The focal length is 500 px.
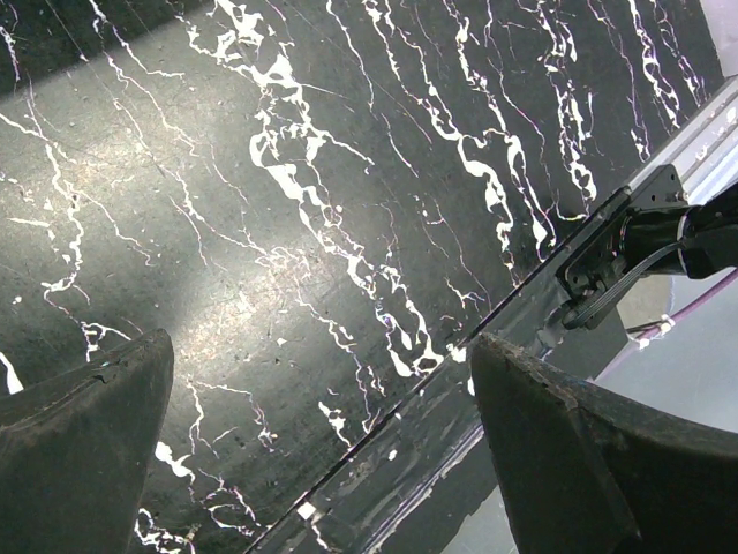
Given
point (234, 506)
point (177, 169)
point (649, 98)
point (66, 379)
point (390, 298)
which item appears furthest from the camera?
point (649, 98)

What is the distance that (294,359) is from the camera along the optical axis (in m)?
0.330

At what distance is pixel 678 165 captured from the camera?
0.557m

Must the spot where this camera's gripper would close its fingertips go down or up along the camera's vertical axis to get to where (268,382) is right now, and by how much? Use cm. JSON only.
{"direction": "down", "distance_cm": 5.0}

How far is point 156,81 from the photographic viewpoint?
0.280 metres

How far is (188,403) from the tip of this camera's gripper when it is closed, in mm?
182

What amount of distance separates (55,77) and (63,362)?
0.505 ft

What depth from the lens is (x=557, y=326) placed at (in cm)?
46.4

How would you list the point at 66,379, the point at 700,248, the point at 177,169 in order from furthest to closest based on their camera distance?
the point at 700,248 → the point at 177,169 → the point at 66,379

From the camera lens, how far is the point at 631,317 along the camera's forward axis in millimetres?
519

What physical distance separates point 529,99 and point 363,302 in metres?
0.236

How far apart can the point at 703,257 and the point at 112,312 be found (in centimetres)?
44.6

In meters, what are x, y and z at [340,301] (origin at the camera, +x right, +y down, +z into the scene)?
(-0.020, 0.017, 0.347)

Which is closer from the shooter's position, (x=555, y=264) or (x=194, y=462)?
(x=194, y=462)

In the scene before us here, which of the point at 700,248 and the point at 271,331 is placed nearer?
the point at 271,331

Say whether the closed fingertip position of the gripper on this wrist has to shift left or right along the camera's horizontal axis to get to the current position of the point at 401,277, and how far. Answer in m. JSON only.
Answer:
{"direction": "right", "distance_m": 0.038}

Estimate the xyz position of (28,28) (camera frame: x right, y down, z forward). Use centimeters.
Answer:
(-17.9, -13.0, 24.6)

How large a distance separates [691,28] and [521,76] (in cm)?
27.4

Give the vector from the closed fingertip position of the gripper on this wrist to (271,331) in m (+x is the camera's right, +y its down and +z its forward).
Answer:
(-0.049, 0.017, 0.172)

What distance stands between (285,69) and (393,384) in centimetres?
23.2

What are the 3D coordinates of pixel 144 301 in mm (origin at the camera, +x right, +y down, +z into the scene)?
(-130, 14, 279)

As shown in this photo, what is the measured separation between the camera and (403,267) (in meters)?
0.374

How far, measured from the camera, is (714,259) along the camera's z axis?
0.419 meters

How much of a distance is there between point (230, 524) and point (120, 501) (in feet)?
0.756

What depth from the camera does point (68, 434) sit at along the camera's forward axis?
85 mm

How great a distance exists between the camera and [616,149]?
50.3 cm

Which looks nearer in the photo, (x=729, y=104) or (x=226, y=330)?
(x=226, y=330)
